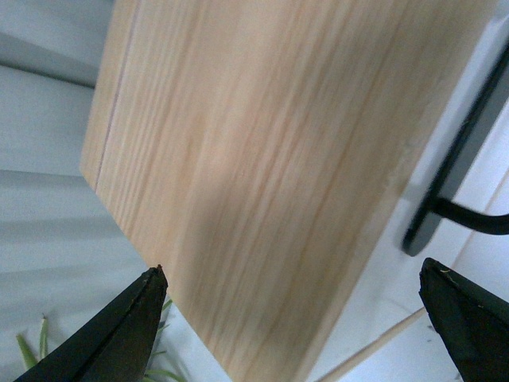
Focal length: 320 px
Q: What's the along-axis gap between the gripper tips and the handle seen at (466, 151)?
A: 2.7 centimeters.
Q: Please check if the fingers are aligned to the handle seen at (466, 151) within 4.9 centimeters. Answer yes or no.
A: No.
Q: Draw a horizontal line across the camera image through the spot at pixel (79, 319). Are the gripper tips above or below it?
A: Above.
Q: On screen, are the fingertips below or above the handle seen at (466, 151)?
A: Below.
